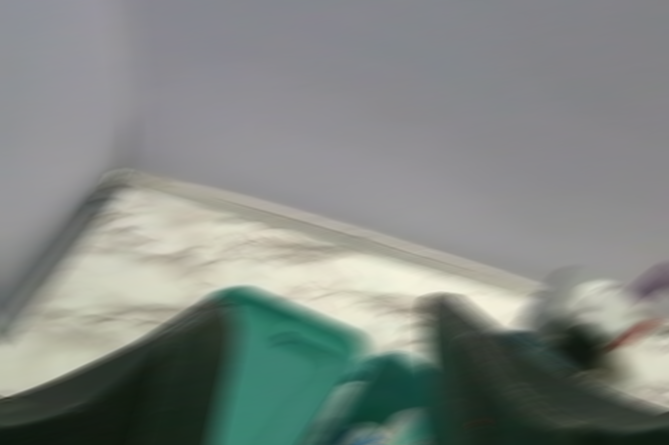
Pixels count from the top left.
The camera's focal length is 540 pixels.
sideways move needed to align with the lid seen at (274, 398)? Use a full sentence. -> Relative to the jaws, the side-to-side position of the lid seen at (274, 398) is 5.8 cm left.
